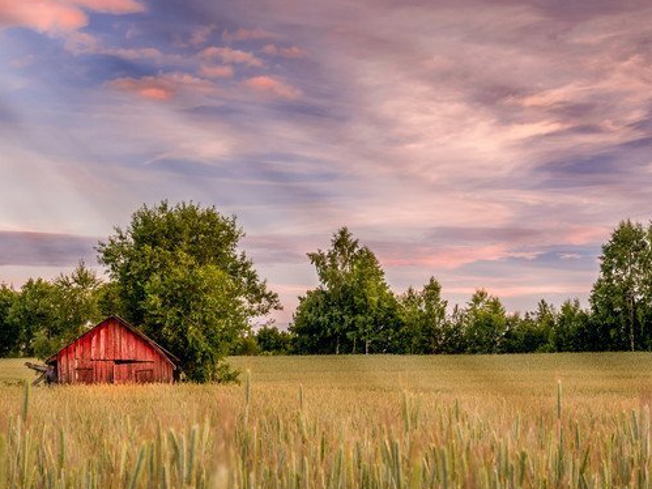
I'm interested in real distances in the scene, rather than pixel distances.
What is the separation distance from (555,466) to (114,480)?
6.14 feet

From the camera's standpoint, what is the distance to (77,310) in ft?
151

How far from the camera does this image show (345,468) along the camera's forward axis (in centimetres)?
316

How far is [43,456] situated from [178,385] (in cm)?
2515

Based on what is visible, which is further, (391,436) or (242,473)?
(391,436)

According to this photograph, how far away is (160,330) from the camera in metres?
39.4

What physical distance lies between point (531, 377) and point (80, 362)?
83.4 feet

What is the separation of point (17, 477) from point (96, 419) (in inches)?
228

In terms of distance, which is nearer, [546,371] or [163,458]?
[163,458]

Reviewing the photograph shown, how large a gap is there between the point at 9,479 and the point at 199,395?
42.5 feet

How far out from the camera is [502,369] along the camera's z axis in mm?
52307

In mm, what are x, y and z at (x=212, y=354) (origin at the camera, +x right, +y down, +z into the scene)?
(-5904, 5745, 39149)

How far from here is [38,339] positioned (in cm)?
4776

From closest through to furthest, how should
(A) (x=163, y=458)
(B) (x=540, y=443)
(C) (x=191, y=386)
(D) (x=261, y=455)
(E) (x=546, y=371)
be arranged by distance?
(A) (x=163, y=458)
(D) (x=261, y=455)
(B) (x=540, y=443)
(C) (x=191, y=386)
(E) (x=546, y=371)

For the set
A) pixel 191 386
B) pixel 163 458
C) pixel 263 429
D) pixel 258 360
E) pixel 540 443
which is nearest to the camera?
pixel 163 458

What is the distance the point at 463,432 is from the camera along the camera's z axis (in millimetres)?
4081

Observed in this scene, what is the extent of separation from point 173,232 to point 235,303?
22.7 feet

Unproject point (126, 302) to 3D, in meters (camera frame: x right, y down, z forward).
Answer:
(-11.03, 3.24, 41.48)

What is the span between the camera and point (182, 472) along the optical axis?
277 centimetres

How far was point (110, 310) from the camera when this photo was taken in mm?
43368

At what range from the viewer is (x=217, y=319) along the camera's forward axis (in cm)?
3902

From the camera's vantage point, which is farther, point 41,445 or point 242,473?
point 41,445

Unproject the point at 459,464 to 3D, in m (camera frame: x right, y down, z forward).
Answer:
(0.53, 0.87, 3.03)
